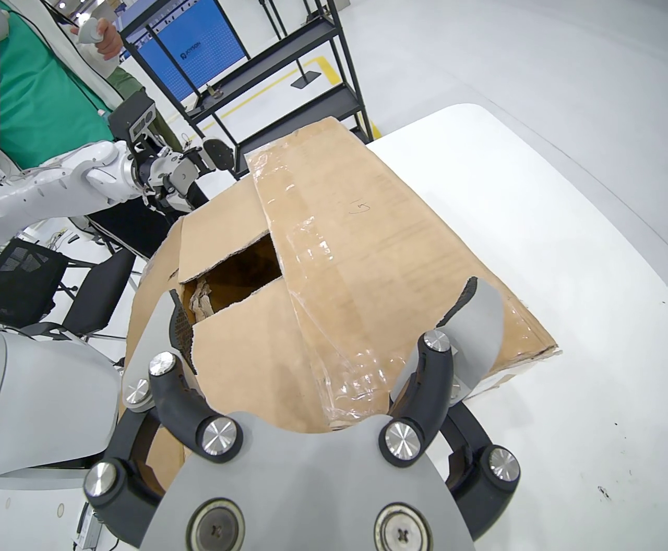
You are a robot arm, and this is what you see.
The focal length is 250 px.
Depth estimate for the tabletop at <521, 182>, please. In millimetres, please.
Around 318 mm.
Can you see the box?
Yep.
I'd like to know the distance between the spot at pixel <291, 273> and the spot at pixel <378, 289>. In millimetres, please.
69 mm or so.
